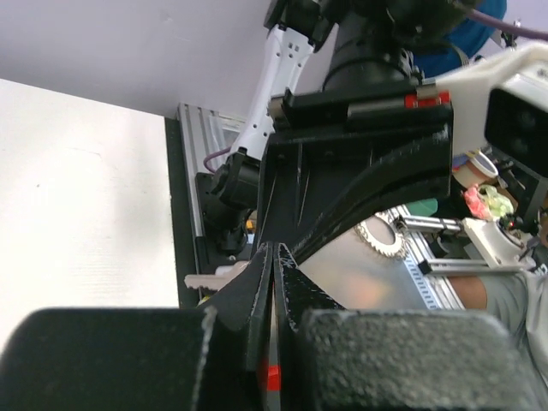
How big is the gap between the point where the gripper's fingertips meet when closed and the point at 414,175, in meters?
0.090

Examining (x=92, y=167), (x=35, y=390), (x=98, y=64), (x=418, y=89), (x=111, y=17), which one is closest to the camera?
(x=35, y=390)

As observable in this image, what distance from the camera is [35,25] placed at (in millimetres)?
542

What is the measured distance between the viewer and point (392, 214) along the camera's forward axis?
2.784 feet

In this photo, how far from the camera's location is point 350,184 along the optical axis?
0.566ft

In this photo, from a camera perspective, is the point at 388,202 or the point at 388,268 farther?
the point at 388,268

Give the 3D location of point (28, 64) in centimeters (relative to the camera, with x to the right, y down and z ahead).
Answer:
(-43.3, -25.6, 58.3)

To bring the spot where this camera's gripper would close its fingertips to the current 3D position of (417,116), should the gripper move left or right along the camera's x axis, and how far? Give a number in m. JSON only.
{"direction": "right", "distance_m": 0.071}

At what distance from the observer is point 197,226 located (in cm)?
54.2

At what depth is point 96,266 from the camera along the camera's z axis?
0.429 metres

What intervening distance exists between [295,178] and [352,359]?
0.167 metres

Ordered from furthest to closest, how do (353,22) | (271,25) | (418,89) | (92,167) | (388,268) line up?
(388,268) > (92,167) > (271,25) > (353,22) > (418,89)

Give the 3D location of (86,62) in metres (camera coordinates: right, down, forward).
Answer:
(-0.346, -0.270, 0.606)

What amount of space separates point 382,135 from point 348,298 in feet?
1.549

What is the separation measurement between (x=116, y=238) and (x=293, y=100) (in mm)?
373

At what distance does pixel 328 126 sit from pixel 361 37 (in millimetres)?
76

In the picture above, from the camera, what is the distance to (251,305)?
0.263ft

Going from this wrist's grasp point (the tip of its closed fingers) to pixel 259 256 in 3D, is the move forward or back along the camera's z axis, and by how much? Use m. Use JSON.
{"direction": "back", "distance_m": 0.026}

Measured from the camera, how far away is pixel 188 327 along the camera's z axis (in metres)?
0.033

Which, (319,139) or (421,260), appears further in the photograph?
(421,260)

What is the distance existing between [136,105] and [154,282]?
0.421m

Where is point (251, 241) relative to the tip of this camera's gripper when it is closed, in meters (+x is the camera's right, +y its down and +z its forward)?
(-0.040, 0.037, 0.429)

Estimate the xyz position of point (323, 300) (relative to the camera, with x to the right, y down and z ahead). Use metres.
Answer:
(0.012, 0.022, 0.083)

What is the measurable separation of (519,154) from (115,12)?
634 mm

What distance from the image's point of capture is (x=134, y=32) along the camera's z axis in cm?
59.0

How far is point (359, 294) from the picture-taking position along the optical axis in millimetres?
614
